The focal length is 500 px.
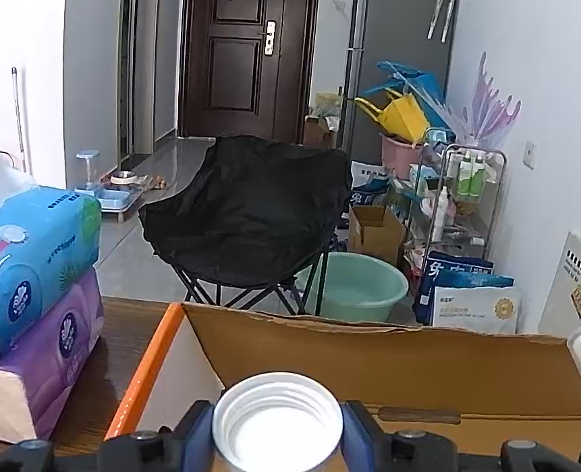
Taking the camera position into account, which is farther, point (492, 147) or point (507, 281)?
point (492, 147)

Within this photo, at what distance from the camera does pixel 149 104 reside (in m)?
3.629

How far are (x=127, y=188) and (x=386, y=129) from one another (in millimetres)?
1456

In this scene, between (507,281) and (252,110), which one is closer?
(507,281)

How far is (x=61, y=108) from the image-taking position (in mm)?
2340

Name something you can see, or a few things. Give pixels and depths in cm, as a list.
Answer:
- cardboard box (390, 342): 29.7 cm
- white jar lid (278, 432): 13.8 cm

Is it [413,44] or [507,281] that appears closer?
[507,281]

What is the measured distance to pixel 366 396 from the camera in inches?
12.37

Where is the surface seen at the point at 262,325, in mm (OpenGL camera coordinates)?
(-17, -53, -297)

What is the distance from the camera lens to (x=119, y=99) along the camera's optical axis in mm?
3205

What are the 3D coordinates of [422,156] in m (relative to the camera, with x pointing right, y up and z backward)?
(0.554, 0.345, -2.075)

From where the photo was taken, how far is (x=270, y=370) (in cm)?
30.9

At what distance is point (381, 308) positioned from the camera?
5.523 feet

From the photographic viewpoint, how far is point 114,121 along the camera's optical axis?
10.288 feet

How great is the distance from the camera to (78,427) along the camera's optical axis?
279 mm

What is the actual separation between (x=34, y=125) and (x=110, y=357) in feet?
8.032

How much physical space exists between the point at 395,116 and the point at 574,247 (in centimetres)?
136.1

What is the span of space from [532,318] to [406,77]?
4.695ft
